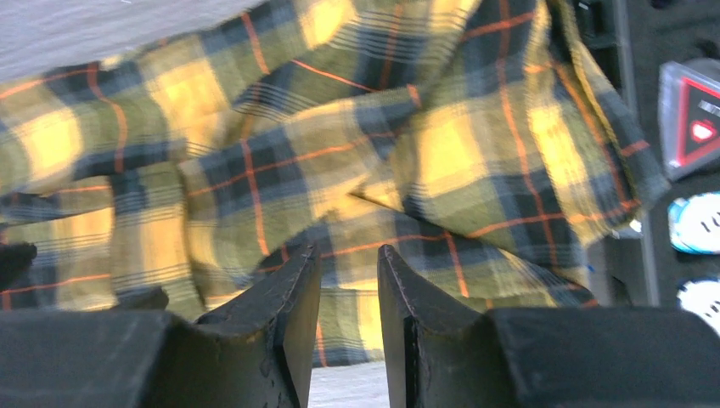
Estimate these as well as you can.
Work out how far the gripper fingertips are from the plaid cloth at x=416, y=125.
The gap is 4.9 inches.
